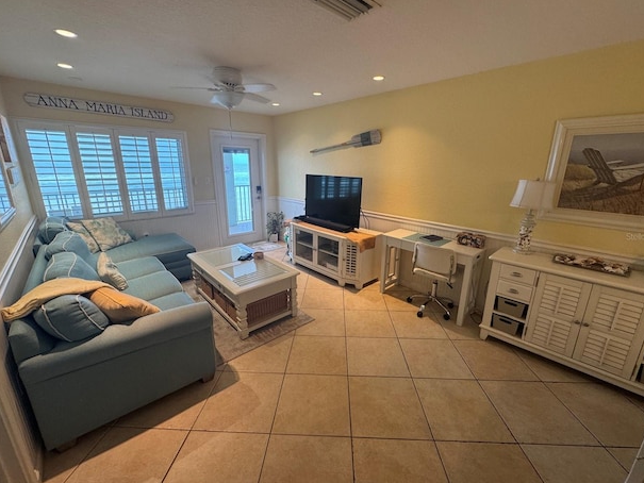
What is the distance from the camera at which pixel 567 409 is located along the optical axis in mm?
1801

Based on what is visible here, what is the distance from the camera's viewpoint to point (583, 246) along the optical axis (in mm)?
2189

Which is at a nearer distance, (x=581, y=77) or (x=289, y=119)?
(x=581, y=77)

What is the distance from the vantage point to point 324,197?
12.6 ft

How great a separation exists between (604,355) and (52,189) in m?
5.55

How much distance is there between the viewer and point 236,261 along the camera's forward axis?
10.1 feet

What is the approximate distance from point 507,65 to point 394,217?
1795mm

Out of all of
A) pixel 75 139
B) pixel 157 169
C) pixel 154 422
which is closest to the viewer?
pixel 154 422

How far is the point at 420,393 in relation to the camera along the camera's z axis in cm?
193

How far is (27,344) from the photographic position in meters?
1.36

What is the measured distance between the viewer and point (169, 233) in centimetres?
425

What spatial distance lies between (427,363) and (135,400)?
2.03 metres

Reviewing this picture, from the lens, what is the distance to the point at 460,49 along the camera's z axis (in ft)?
6.66

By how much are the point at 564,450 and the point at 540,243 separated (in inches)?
60.3

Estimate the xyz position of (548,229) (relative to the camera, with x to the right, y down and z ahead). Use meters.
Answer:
(1.95, -0.11, 2.33)

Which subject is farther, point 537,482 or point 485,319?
point 485,319

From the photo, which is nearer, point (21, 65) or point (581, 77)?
point (581, 77)

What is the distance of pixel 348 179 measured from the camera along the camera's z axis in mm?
3439

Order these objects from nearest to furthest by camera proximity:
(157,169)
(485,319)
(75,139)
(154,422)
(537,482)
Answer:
1. (537,482)
2. (154,422)
3. (485,319)
4. (75,139)
5. (157,169)

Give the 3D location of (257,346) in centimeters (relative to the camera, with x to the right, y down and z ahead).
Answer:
(-55, 90, 239)

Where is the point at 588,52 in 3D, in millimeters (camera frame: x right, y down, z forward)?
(1939, -1376, 1948)

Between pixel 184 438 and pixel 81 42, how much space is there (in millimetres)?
2797

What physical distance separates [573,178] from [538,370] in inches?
60.6
